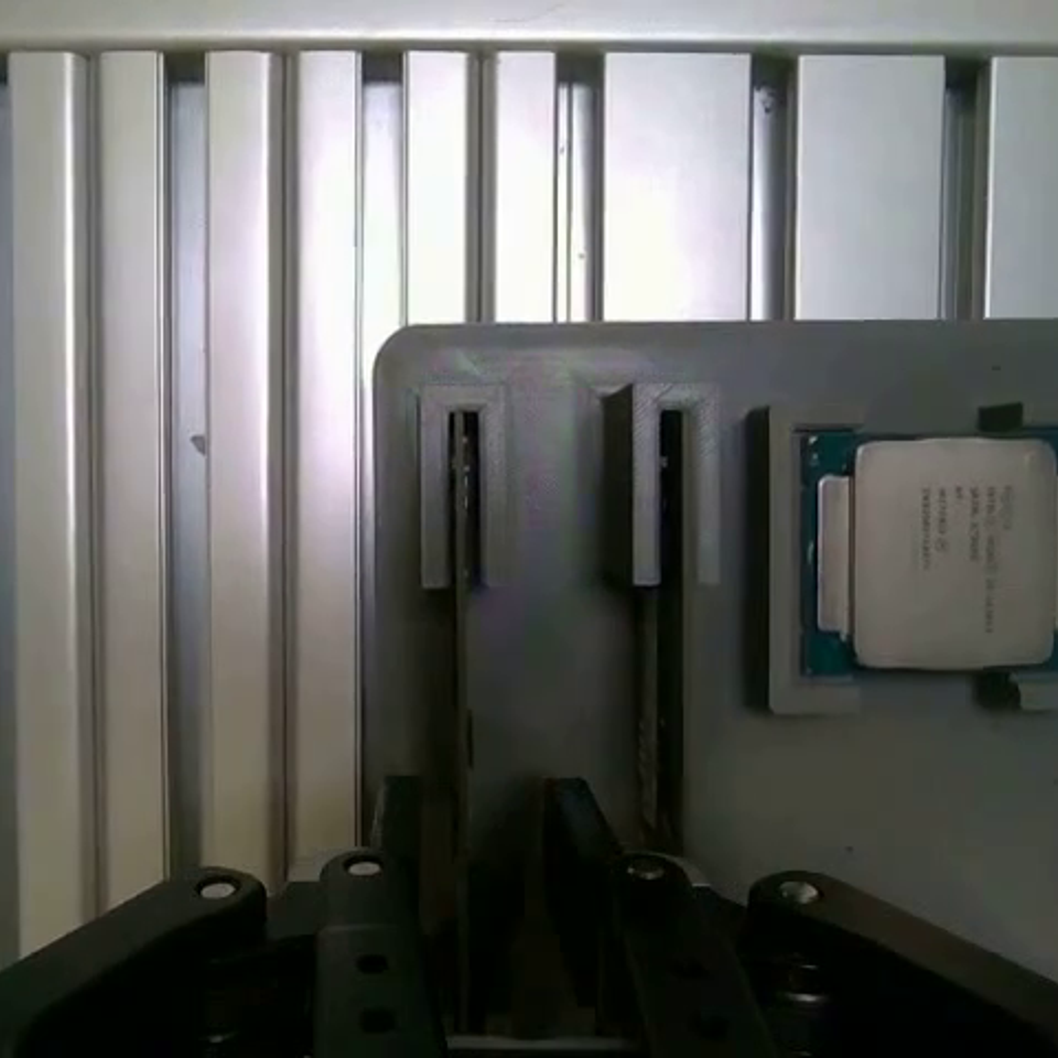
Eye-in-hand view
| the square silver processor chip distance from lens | 15.7 cm |
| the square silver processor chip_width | 3.8 cm |
